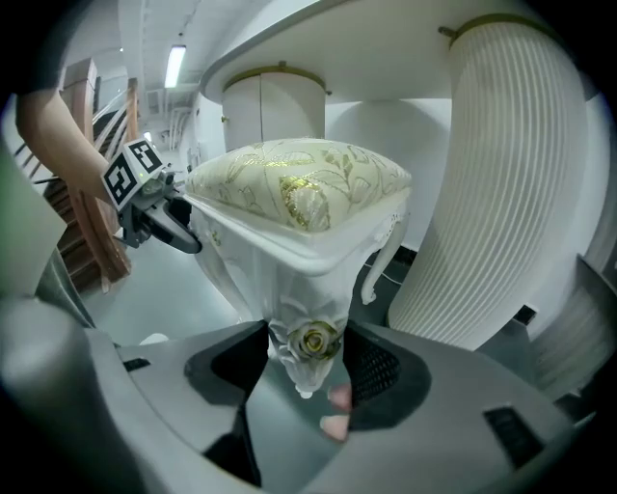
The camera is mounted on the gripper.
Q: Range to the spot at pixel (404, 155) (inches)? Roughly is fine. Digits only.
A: 14
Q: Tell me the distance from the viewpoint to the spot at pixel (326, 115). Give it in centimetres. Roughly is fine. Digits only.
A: 44
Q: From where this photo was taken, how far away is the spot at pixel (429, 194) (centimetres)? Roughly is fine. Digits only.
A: 37
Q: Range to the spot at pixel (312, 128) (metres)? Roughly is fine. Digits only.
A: 0.49
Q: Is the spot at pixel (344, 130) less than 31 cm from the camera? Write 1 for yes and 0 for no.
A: 0
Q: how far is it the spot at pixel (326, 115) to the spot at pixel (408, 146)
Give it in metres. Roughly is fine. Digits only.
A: 0.32
